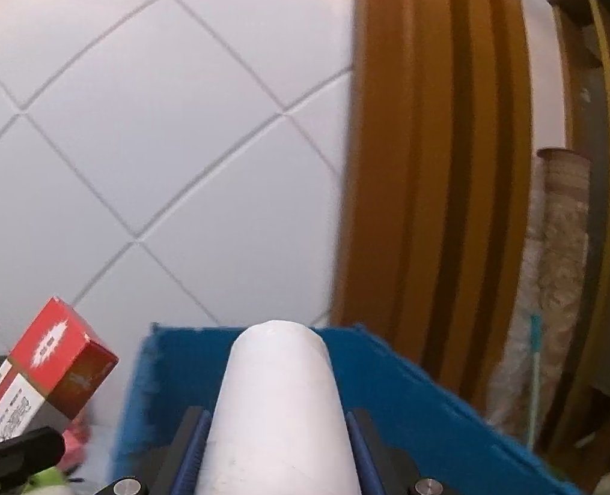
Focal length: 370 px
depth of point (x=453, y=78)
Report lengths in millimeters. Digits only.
754

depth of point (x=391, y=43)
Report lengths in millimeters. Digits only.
723

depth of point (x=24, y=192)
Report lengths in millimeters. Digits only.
636

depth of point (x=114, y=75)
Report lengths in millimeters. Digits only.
670

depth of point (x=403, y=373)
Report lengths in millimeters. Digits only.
537

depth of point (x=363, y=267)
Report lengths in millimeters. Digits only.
762

